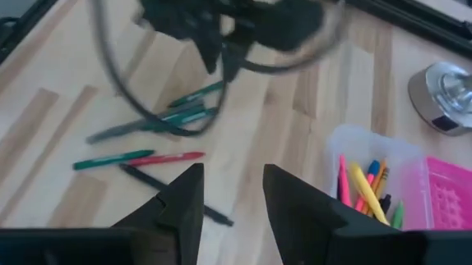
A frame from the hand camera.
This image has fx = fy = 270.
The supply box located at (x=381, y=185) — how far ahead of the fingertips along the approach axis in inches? 8.4 inches
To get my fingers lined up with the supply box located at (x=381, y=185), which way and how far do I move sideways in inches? 8.7 inches to the right
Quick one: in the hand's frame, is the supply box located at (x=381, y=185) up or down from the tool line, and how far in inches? 5.6 inches down
